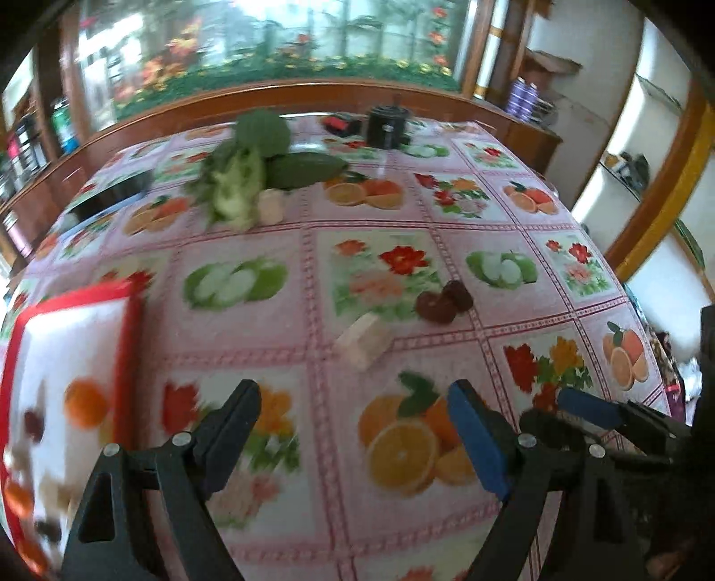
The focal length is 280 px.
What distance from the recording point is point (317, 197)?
262 millimetres

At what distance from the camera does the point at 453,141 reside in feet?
1.273

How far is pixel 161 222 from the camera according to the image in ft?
0.761

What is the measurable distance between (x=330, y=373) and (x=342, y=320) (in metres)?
0.038

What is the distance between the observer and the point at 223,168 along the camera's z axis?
0.740 feet

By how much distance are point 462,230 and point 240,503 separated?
293mm

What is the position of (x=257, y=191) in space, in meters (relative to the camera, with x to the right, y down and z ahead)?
(-0.086, -0.104, 0.219)

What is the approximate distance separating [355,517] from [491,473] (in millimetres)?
91

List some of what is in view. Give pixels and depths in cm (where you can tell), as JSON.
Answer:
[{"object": "red-rimmed white tray", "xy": [72, 358]}, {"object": "pale beige chunk", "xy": [363, 341], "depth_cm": 15.5}, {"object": "tablecloth", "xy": [513, 286], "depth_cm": 22.0}]

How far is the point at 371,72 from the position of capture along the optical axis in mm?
830

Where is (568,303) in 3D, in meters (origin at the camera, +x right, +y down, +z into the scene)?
(0.214, -0.004, 0.211)

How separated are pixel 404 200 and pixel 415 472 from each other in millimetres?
254

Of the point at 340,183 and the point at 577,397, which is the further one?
the point at 340,183

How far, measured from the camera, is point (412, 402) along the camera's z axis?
15.8cm

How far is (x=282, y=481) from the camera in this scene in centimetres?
12.4

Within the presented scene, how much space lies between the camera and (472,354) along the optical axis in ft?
0.589

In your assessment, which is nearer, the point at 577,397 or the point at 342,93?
the point at 577,397

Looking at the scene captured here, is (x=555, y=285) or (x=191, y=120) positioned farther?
(x=191, y=120)
